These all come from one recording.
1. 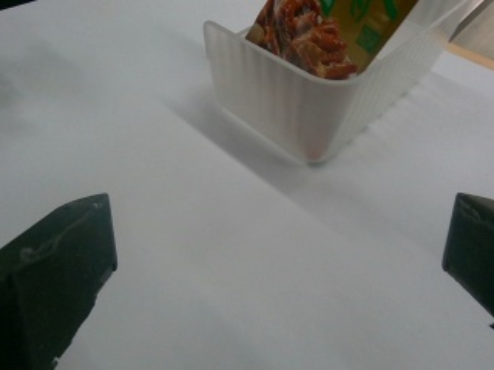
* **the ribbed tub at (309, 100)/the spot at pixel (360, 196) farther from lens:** The spot at pixel (360, 196).
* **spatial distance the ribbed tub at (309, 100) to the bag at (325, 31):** 2.3 in.
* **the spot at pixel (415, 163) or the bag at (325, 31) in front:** The bag at (325, 31).
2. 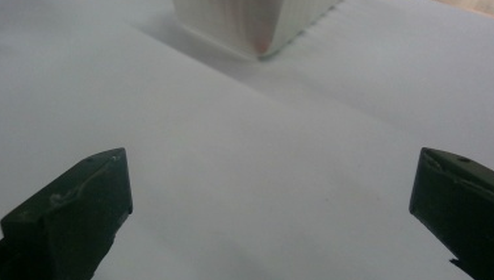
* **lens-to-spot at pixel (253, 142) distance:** 8.7 in.
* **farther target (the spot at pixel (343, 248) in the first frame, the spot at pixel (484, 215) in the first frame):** The spot at pixel (343, 248) in the first frame.
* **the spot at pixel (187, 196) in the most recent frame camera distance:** 7.6 in.
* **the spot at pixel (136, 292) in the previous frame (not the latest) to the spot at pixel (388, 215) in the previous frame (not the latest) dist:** 7.4 in.
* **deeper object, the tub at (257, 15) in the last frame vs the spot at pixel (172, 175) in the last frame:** The tub at (257, 15) in the last frame.
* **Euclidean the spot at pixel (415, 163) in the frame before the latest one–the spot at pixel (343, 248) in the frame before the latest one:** 4.3 in.
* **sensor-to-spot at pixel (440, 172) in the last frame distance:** 2.9 in.
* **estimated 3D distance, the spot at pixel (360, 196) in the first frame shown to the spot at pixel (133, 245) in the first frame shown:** 6.9 in.
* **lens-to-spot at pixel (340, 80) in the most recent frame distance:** 10.6 in.
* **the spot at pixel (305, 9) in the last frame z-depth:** 11.2 in.
